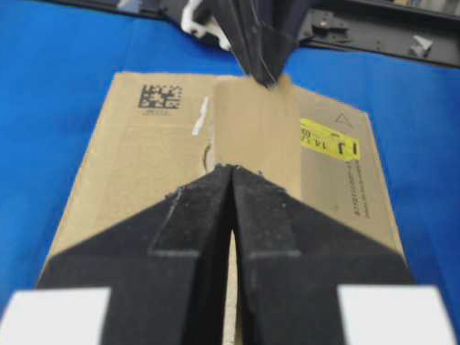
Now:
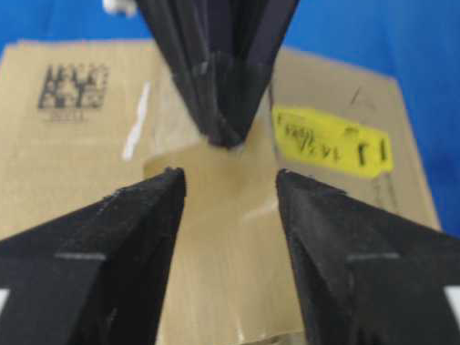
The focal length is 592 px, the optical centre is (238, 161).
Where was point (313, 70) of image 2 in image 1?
[312, 100]
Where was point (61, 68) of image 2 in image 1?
[152, 87]
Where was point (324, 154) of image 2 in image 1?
[316, 144]
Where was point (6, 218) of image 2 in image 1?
[123, 160]
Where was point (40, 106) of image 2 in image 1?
[140, 106]
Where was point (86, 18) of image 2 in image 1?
hidden
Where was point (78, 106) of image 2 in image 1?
[164, 107]
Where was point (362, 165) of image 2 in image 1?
[340, 153]
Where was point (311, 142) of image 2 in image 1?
[308, 137]
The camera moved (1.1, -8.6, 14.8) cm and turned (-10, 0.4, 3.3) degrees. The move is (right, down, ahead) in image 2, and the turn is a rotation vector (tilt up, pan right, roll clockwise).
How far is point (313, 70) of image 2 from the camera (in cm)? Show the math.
In image 1: (312, 100)
Lens distortion: small
With the camera's turn undone = (312, 100) rotated by (10, -0.4, -3.3) degrees = (303, -12)
Disparity in y = -12 − 70 = -82 px
Pixels from centre = -12 − 161 = -173 px
Depth = (focal length × move down − pixels from centre × move ahead) / disparity = (592 × (-8.6) − (-173) × 14.8) / (-82) = (-5091.2 − (-2560.4)) / (-82) = -2530.8 / (-82) = 30.9 cm
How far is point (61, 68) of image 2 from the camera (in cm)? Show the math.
In image 1: (152, 87)
Lens distortion: small
With the camera's turn undone = (152, 87) rotated by (10, -0.4, -3.3) degrees = (137, -16)
Disparity in y = -16 − 68 = -84 px
Pixels from centre = -16 − 161 = -177 px
Depth = (focal length × move down − pixels from centre × move ahead) / disparity = (592 × (-8.6) − (-177) × 14.8) / (-84) = (-5091.2 − (-2619.6)) / (-84) = -2471.6 / (-84) = 29.4 cm
